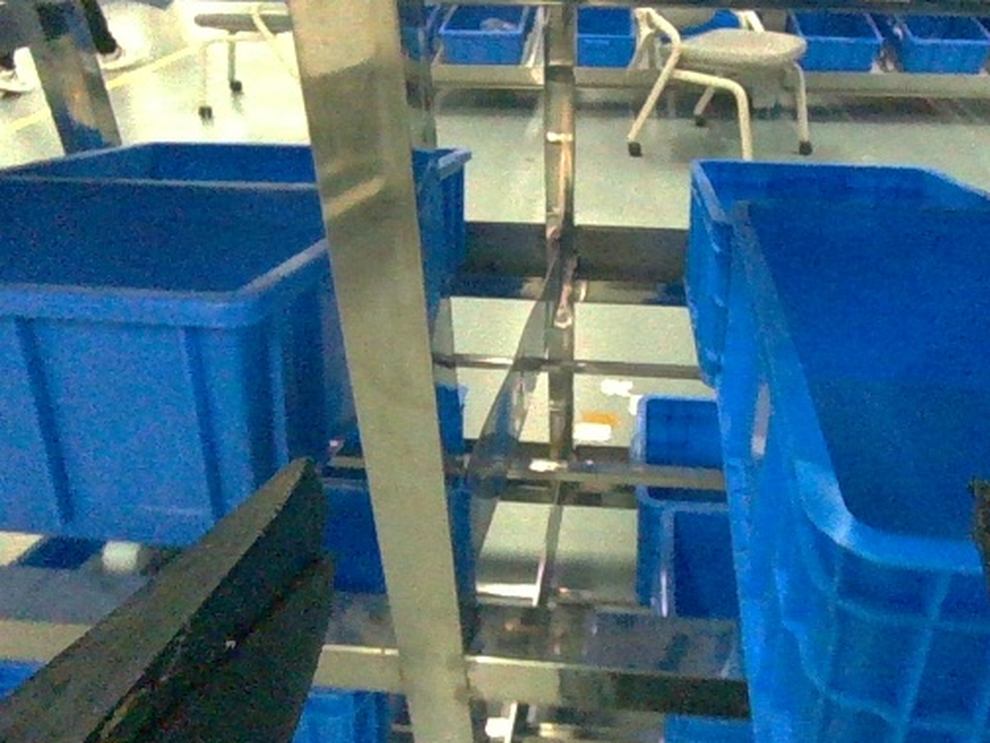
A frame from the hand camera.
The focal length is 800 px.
Query: Report the distance the shiny upright post seen at (368, 313) lies ahead of the fingertips along the gripper's heading.
Result: Roughly 208 millimetres.
Query: Should the jaws be shifted right to match up with the shiny upright post seen at (368, 313)?
Result: Nope.
